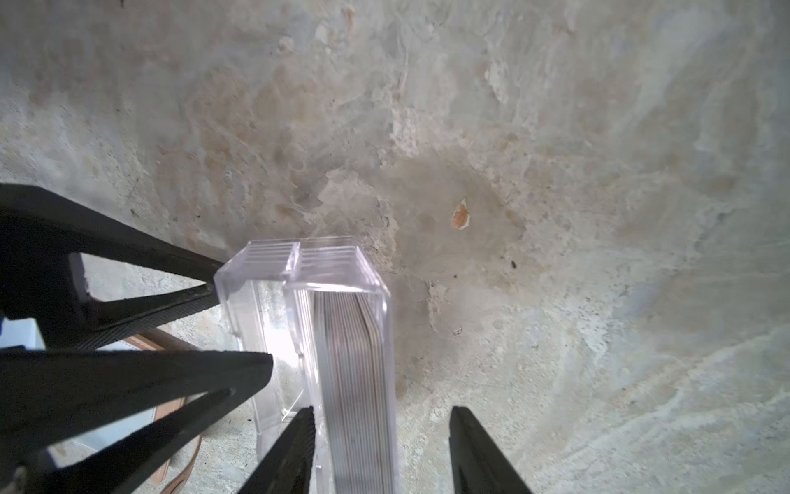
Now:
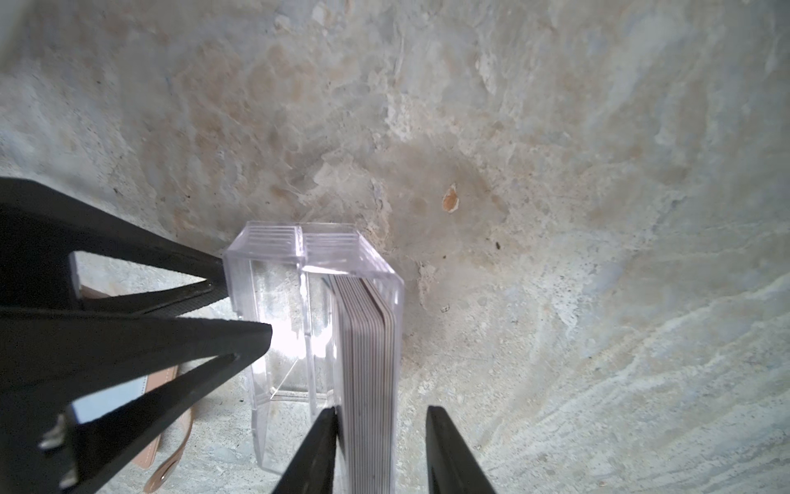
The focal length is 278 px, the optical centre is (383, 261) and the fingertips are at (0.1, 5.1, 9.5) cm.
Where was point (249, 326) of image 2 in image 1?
[246, 356]
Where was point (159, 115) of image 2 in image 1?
[171, 138]
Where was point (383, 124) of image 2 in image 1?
[388, 140]
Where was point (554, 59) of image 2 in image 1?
[572, 64]
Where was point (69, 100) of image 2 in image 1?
[92, 127]
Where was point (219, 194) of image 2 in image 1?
[227, 213]
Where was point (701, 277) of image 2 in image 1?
[758, 300]
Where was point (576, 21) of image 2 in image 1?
[596, 22]
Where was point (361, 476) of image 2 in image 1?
out of view
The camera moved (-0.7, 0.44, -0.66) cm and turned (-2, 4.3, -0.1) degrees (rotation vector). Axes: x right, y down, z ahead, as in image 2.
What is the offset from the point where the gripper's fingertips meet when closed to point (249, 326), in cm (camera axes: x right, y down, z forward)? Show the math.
Same point in image 1: (246, 356)
Lens distortion: small
Corrected for the turn = (246, 356) rotated by (2, -4.3, 0.1) degrees = (221, 349)
Parallax in x = 221 - 249 = -28 px
Pixels from centre = 221 - 383 = -162 px
Depth = (focal length × move right - pixels from centre × move ahead) / parallax = (278 × (-0.7) - (-162) × (-0.66)) / (-28) = (-194.6 - 106.92) / (-28) = -301.52 / (-28) = 10.8 cm
Right of the camera ≈ -5.2 cm
Down from the camera ≈ 2.3 cm
From the fingertips = (right, down, depth) - fingertips = (-5.2, 2.3, 10.8) - (0.1, 5.1, 9.5) = (-5.3, -2.8, 1.3) cm
Between the fingers? no
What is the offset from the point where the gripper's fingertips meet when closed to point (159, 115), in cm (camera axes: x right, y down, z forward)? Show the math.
Same point in image 1: (171, 138)
Lens distortion: small
Corrected for the turn = (171, 138) rotated by (2, -4.3, 0.1) degrees = (132, 117)
Parallax in x = 132 - 159 = -27 px
Pixels from centre = 132 - 383 = -251 px
Depth = (focal length × move right - pixels from centre × move ahead) / parallax = (278 × (-0.7) - (-251) × (-0.66)) / (-27) = (-194.6 - 165.66) / (-27) = -360.26 / (-27) = 13.3 cm
Right of the camera ≈ -10.7 cm
Down from the camera ≈ -6.6 cm
From the fingertips = (right, down, depth) - fingertips = (-10.7, -6.6, 13.3) - (0.1, 5.1, 9.5) = (-10.8, -11.7, 3.8) cm
Between the fingers? no
